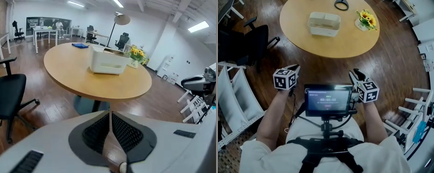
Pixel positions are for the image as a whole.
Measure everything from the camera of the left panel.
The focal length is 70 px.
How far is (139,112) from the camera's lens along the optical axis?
1125 mm

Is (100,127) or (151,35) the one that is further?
(151,35)

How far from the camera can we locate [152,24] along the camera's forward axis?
7.374ft

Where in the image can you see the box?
[109, 60]

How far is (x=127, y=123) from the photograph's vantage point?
0.240 feet

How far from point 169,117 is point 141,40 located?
3438mm

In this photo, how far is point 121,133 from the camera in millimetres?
86

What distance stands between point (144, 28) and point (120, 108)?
12.540 ft

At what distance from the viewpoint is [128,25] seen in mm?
2789

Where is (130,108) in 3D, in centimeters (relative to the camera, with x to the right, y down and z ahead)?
(37.8, 36.9, 115.4)

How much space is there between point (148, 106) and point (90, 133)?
1488 mm

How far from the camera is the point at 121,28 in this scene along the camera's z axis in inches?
117.58

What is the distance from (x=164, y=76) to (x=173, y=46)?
1.531m

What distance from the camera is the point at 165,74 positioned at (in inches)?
110.63

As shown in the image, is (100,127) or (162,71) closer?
(100,127)

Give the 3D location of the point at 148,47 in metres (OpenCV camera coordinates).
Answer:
(2.022, -1.904, 2.849)

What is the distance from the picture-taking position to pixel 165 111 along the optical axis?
1276 mm
